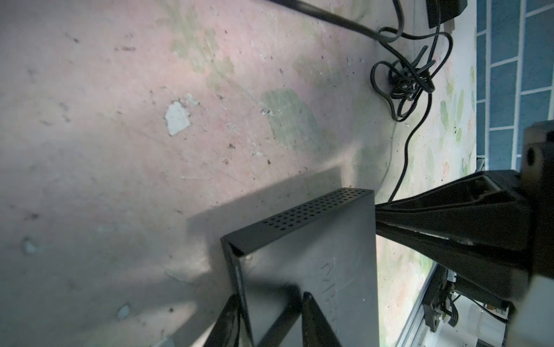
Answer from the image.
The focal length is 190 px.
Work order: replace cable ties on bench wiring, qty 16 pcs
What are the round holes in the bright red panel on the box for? The panel with the small holes is dark grey or black, not bright red.
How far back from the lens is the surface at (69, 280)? 67 mm
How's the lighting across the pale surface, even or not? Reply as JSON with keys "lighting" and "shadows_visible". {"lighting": "uneven", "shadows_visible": true}
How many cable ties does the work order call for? The work order calls for 16 pcs.
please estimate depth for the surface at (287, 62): 115 mm
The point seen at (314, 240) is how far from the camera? 108 mm
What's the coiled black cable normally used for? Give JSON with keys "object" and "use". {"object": "black cable", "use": "carrying power or signals between devices"}
